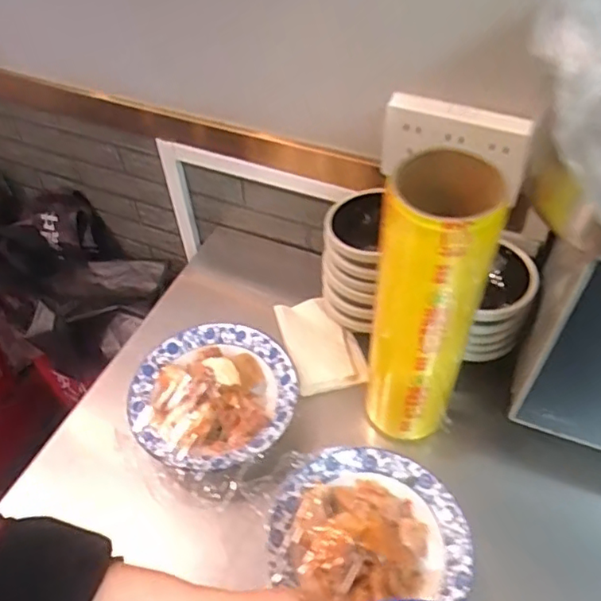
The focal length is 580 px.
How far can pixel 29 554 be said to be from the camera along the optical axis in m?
0.321

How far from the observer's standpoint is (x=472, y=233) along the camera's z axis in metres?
0.373

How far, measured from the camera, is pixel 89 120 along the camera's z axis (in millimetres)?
767

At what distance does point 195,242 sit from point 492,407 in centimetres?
48.3

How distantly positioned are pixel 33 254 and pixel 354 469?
25.17 inches

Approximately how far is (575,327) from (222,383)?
0.362 meters

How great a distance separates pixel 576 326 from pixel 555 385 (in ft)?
0.221

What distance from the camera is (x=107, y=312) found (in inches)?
34.15

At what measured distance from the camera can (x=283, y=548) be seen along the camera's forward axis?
1.635 ft

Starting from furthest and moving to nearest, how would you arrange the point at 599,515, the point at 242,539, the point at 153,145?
the point at 153,145, the point at 599,515, the point at 242,539

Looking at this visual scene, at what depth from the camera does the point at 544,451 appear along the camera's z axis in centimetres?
64.3

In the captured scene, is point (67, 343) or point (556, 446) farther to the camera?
point (67, 343)

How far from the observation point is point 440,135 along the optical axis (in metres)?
0.541

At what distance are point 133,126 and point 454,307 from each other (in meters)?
0.504

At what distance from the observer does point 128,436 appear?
57.5cm

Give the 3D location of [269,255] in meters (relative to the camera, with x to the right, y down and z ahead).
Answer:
(-0.042, -0.061, 0.785)

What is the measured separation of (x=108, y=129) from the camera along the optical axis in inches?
30.18

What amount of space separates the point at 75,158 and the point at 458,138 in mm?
570

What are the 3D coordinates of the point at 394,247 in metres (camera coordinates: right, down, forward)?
(0.071, -0.040, 0.433)

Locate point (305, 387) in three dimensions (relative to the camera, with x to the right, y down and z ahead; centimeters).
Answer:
(0.6, 9.5, 62.7)

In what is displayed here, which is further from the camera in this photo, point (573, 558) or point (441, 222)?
point (573, 558)

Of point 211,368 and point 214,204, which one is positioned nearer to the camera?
point 211,368

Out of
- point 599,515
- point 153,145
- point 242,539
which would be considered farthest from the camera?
point 153,145
